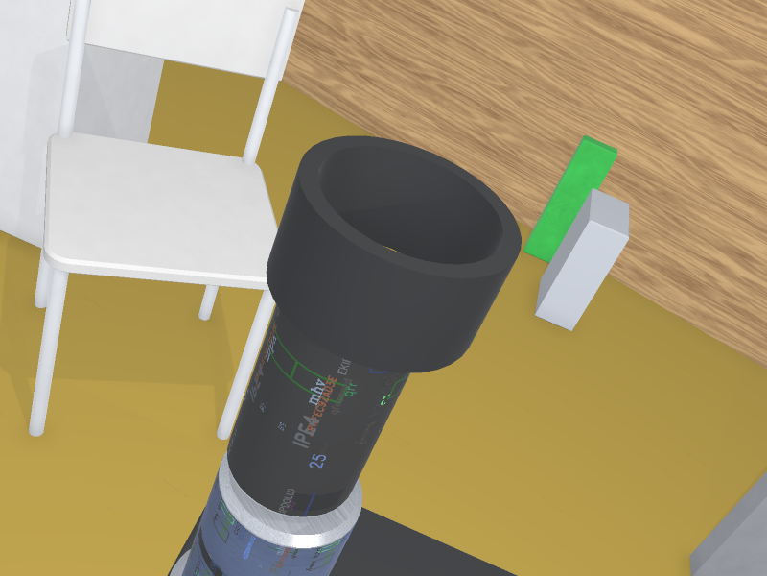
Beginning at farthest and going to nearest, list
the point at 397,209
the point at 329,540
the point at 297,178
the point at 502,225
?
1. the point at 329,540
2. the point at 397,209
3. the point at 502,225
4. the point at 297,178

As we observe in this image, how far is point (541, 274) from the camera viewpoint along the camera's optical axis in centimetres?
288.6

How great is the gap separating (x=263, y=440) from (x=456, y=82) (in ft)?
8.986

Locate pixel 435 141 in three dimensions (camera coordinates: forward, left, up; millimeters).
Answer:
(3135, -186, 521)

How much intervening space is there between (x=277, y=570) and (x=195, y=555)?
0.192 ft

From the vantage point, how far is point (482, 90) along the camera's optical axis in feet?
9.754

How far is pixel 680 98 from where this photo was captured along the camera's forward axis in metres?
2.682

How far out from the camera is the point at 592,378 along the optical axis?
2.533 metres

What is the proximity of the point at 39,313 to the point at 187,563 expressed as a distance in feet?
5.516

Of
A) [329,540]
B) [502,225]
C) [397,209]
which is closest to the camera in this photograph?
[502,225]

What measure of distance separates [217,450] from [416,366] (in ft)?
5.305

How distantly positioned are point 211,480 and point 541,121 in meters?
1.701

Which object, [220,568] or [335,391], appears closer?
[335,391]

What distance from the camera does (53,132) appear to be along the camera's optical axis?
1.983m

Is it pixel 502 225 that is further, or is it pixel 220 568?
pixel 220 568

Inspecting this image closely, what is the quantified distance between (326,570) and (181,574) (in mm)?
105

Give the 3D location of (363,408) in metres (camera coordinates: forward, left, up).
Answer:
(0.373, 0.008, -0.051)

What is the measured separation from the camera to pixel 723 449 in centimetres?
248.3

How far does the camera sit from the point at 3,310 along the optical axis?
1980 millimetres

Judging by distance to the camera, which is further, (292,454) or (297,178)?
(292,454)

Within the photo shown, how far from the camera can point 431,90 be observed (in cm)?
306.1

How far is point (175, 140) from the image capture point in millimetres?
2766

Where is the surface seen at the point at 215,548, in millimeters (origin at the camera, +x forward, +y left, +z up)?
(433, 83, -128)
